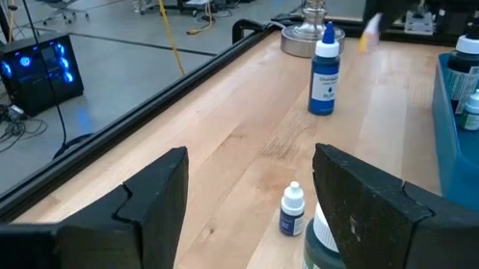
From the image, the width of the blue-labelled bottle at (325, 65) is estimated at 0.031 m.
